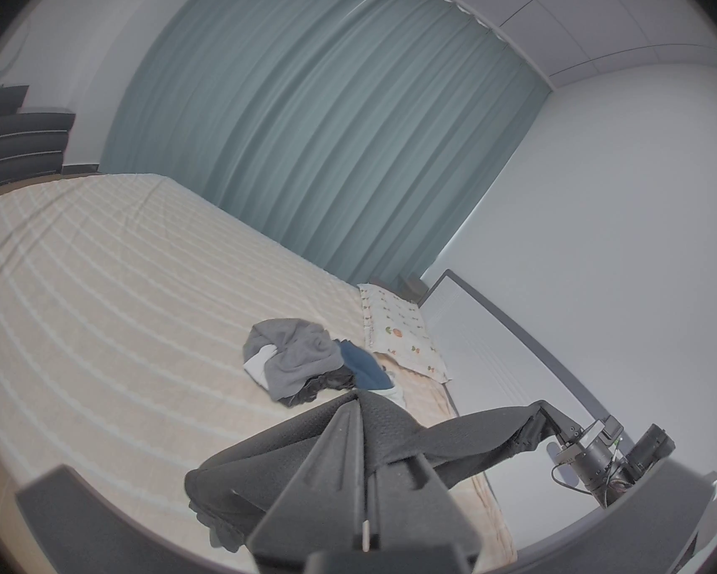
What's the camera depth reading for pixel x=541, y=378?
The depth is 55 cm.

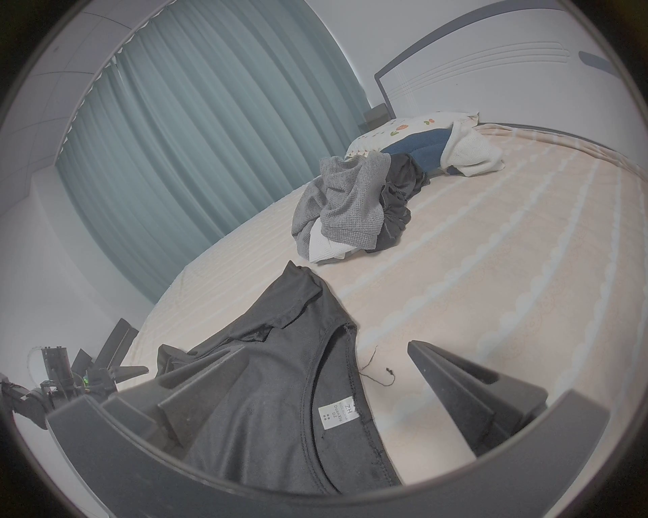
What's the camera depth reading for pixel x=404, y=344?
The depth is 15 cm.

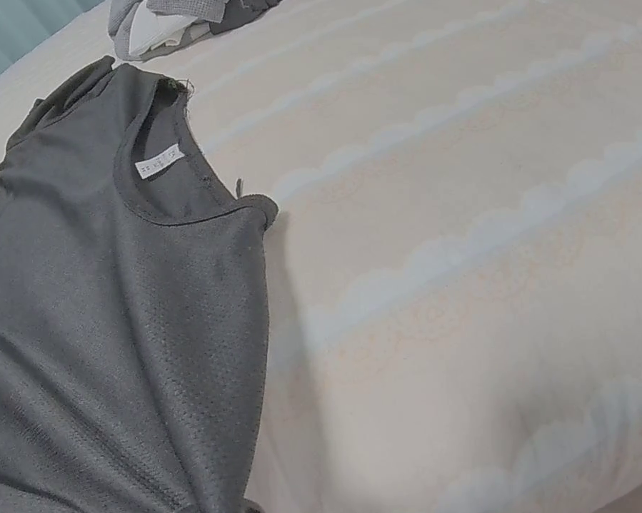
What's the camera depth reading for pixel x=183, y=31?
The depth is 35 cm.

